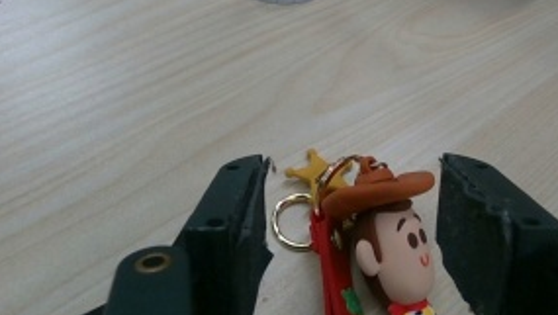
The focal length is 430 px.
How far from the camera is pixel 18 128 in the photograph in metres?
0.192

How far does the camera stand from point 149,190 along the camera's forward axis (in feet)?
0.576

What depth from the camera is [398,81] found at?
0.704 feet

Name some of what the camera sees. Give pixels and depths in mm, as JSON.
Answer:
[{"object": "cowboy figure keychain", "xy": [398, 265], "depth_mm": 130}]

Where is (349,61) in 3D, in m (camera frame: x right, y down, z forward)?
(0.037, -0.051, 0.222)

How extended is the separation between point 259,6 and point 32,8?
0.391ft

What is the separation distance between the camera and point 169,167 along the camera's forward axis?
182 millimetres

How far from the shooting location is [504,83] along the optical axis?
21.8 cm

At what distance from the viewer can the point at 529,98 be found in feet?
0.697

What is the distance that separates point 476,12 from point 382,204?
18.1 cm

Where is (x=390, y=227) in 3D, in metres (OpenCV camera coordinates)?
(0.036, 0.022, 0.133)

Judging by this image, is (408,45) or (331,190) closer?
(331,190)

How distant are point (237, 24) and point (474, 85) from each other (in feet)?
0.432

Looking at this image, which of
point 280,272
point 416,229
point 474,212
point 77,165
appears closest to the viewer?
point 474,212

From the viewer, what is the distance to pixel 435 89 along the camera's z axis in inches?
8.38

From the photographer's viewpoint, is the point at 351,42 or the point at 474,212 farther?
the point at 351,42

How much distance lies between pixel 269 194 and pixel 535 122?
0.140m

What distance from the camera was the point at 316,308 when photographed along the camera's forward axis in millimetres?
150
